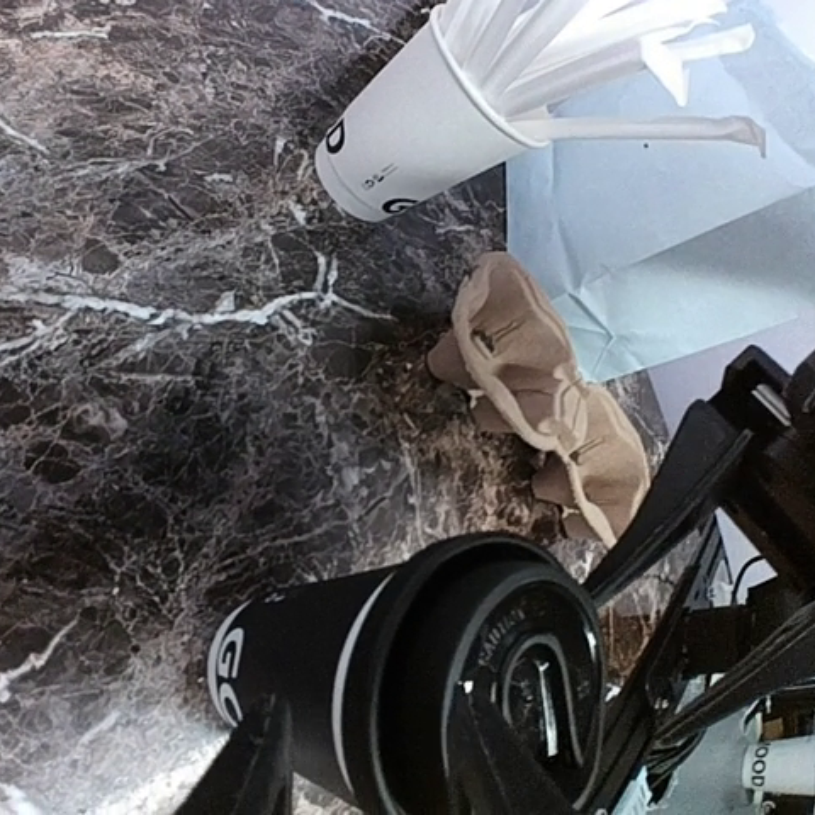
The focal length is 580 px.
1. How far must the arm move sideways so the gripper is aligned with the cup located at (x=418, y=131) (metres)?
Best guess: 0.025 metres right.
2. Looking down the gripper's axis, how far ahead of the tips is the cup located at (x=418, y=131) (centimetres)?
About 22.3 centimetres.
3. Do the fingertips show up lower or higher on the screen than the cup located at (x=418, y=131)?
The fingertips are lower in the frame.
